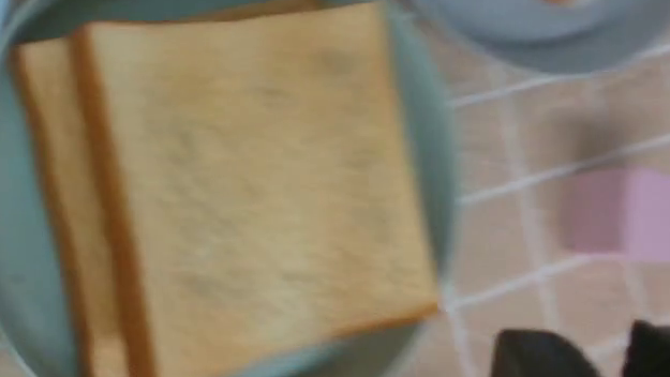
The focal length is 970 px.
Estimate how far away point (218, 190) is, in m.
0.30
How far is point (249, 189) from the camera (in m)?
0.31
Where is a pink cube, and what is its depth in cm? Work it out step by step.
Position in the image: (630, 204)
Opposite edges: (625, 257), (631, 168)
Size in pixels = √((631 - 625)² + (257 - 168)²) = 89 px
True size ≈ 3.6 cm
Distance from the camera = focal length × true size / size in pixels = 970 × 3.6 / 89 = 39.2 cm
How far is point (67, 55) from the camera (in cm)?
30.6
